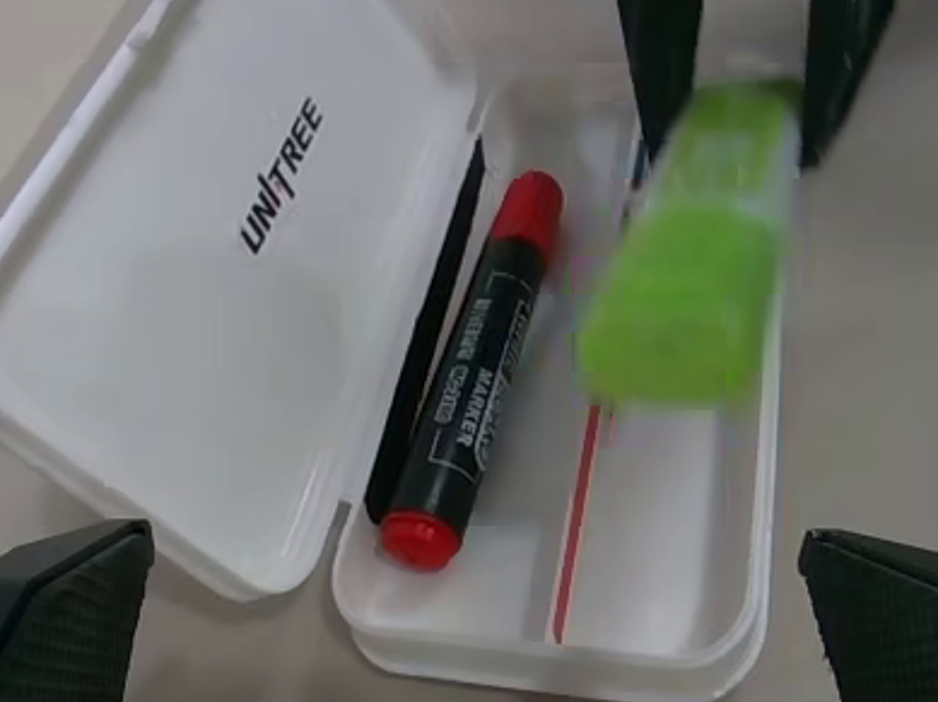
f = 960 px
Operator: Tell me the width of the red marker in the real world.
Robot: 1.8 cm
